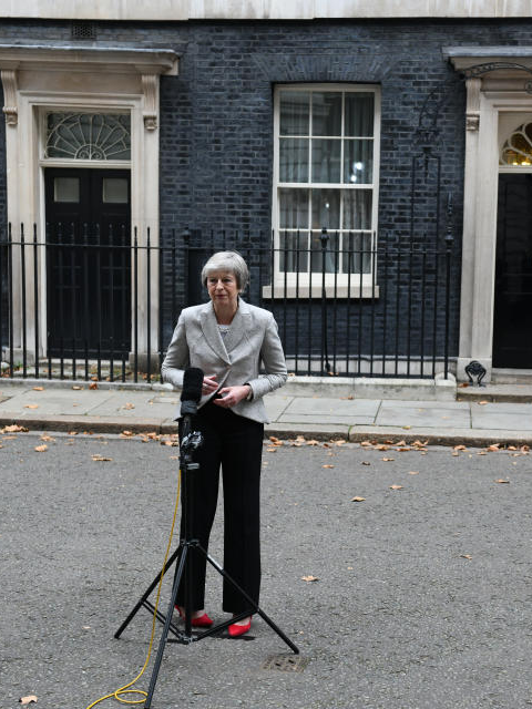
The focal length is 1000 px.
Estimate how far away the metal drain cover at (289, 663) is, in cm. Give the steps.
Edges: (266, 660), (308, 663)
Physical span: about 17.9 cm
Span in pixels = sqrt((308 - 266)^2 + (663 - 660)^2) = 42 px
Distance from the camera = focal length * physical span / span in pixels = 1000 * 17.9 / 42 = 426.2 cm
